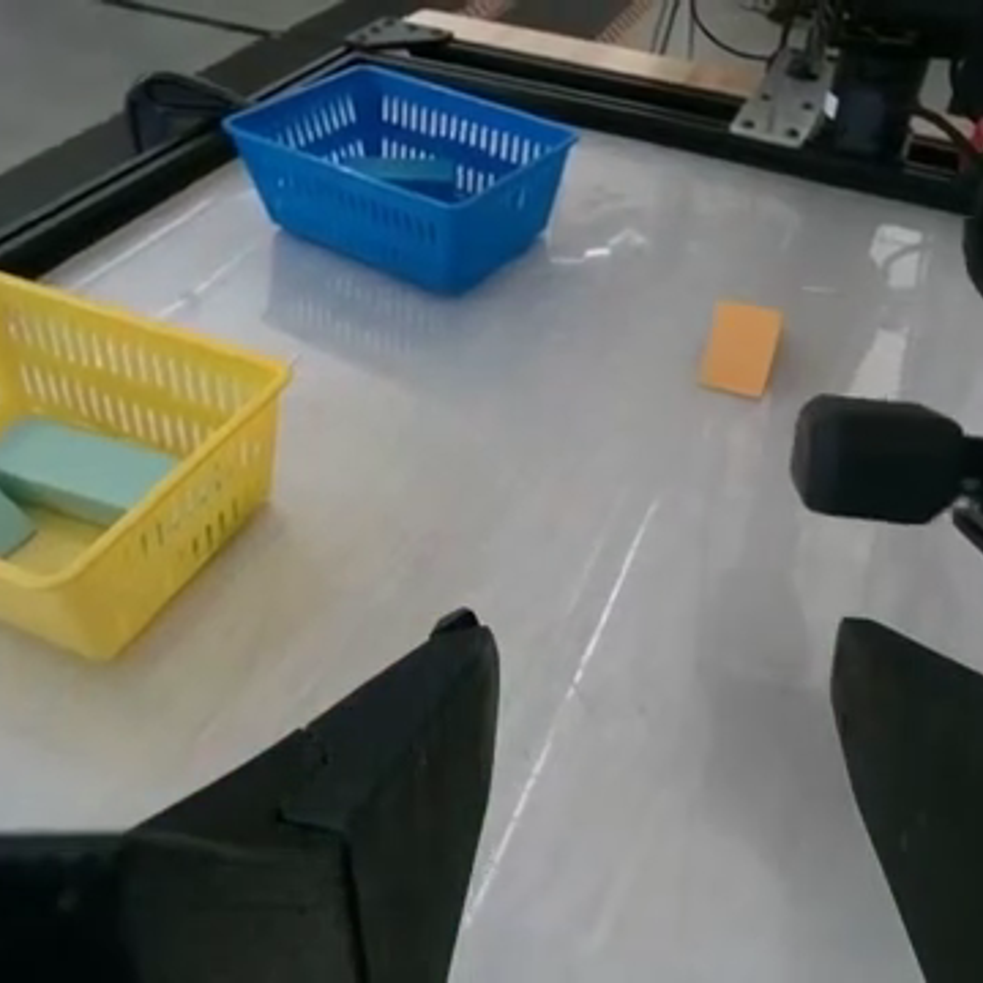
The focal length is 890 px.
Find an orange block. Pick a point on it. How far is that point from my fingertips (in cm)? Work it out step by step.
Where the fingertips would meet: at (672, 654), depth: about 11.0 cm
Orange block: at (744, 348), depth: about 40.8 cm
Forward = object depth - fingertip depth = 40.8 - 11.0 = 29.8 cm
Right of the fingertips: about 6.1 cm
Down from the fingertips: about -8.9 cm
Distance = sqrt(forward^2 + right^2 + down^2) = sqrt(29.8^2 + 6.1^2 + (-8.9)^2) = 31.7 cm
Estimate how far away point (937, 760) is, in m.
0.081
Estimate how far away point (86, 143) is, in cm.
240.9
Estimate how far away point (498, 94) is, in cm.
62.0
